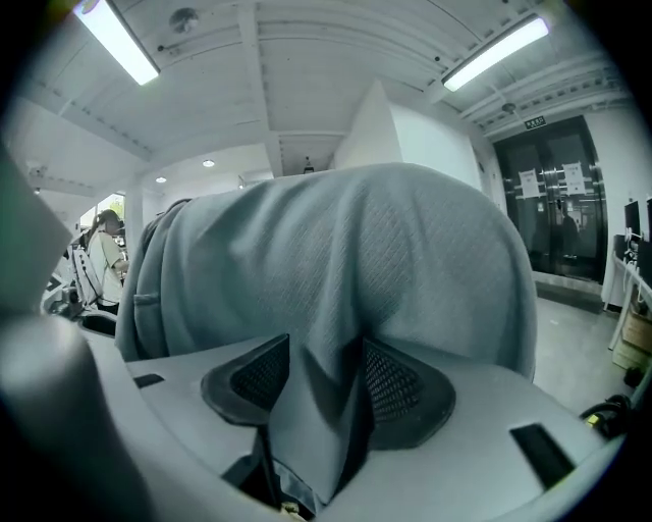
Prompt: Need to know the nearer one: the surface at (255,136) or the surface at (302,157).
Response: surface at (255,136)

Prompt: If I'm looking through this camera, how far away is the surface at (301,120), in centimeters?
Response: 183

Prompt: Find the depth of the surface at (288,128). [centimeters]
Response: 190

Prompt: Along the viewing direction, how far away is the surface at (302,163), in centimeters?
Response: 333

Prompt: How far is the surface at (405,155) from where the picture was taken, in centimeters?
Response: 121

Prompt: What depth would a depth sensor at the camera report for the surface at (326,152), in centimeters?
Response: 294

Prompt: Between the surface at (255,136) and the surface at (301,120), what's the distance, in centimeters?
Response: 72

